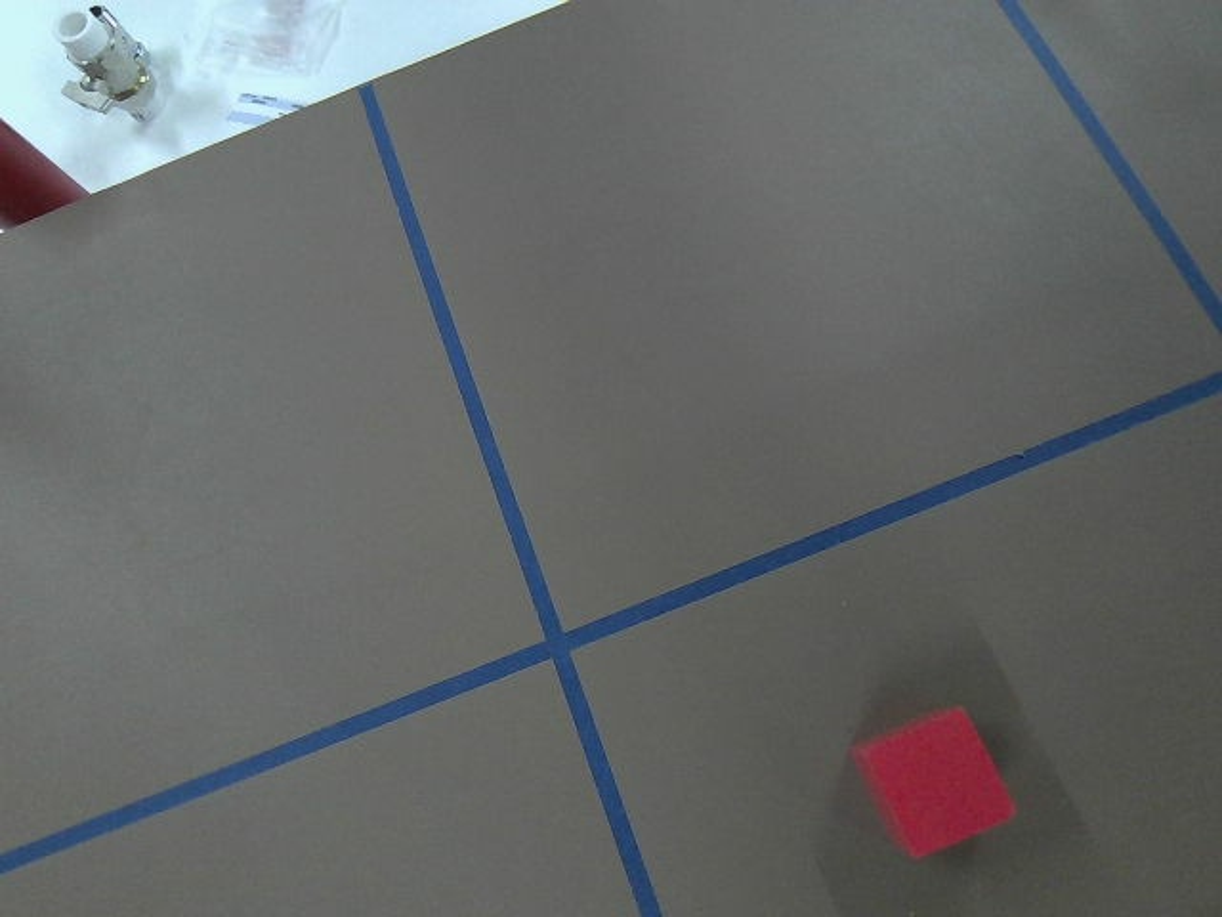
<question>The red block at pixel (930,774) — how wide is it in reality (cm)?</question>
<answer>Around 5.2 cm.</answer>
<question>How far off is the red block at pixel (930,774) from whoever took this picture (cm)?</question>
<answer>Around 38.8 cm.</answer>
